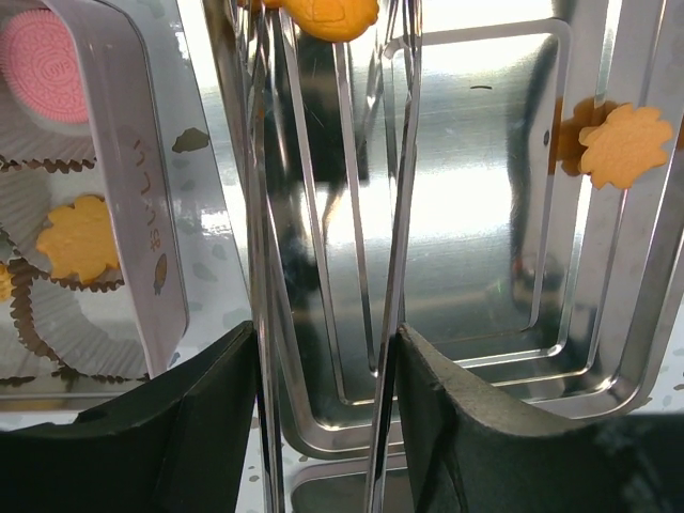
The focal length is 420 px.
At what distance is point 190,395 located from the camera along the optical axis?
0.271ft

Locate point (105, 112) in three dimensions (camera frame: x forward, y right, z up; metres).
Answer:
(0.152, -0.090, 0.054)

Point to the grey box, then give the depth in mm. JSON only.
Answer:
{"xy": [139, 214], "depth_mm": 181}

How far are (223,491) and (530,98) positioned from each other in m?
0.211

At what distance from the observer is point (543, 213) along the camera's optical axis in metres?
0.234

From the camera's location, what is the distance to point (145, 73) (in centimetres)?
18.7

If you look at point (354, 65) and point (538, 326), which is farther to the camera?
point (538, 326)

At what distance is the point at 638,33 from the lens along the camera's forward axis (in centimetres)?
19.6

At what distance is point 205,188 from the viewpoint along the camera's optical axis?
0.215 m

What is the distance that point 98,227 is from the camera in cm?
19.8

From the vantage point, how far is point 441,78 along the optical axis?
200mm

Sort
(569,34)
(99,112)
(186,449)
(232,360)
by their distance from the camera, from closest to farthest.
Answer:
1. (186,449)
2. (232,360)
3. (99,112)
4. (569,34)

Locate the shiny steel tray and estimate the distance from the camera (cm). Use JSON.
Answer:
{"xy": [470, 267], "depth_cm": 24.7}

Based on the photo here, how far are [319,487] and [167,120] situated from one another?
0.932 feet

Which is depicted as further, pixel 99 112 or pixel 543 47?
pixel 543 47

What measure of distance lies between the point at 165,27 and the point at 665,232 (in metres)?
0.287

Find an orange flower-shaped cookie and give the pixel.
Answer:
[321, 15]

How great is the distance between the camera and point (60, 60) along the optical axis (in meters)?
0.174

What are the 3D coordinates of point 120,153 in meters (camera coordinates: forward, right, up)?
(0.163, -0.091, 0.042)

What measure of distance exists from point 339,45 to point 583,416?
29.3 cm
